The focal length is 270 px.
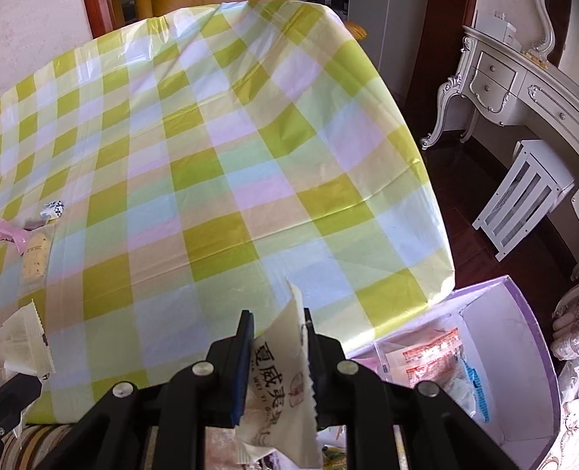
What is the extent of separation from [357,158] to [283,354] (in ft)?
0.702

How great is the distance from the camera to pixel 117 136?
0.329 metres

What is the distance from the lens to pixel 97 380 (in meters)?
0.146

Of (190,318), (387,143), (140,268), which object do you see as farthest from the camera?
(387,143)

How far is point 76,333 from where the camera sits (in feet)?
0.542

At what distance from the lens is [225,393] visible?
67 millimetres

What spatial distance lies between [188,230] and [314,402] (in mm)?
200

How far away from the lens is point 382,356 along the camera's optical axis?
268mm

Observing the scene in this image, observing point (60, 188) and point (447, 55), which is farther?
point (447, 55)

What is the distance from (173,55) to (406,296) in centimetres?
53.5

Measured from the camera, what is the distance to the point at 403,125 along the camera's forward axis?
0.722 ft

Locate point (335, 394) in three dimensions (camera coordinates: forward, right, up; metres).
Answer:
(0.069, 0.014, -0.048)

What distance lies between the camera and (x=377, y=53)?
157.4 cm

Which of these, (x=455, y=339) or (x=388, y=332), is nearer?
(x=388, y=332)

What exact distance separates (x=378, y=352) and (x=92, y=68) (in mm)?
704

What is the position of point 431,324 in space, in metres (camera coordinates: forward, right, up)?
(0.289, 0.182, -0.110)

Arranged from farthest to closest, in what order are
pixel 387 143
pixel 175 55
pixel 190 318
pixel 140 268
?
1. pixel 175 55
2. pixel 387 143
3. pixel 140 268
4. pixel 190 318

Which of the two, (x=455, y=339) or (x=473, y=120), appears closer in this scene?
(x=455, y=339)

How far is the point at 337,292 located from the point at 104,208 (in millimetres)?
263

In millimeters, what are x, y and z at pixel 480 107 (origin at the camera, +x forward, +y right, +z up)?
(892, 890, 609)

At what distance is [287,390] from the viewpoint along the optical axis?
0.076 m

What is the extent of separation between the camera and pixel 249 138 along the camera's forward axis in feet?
0.991
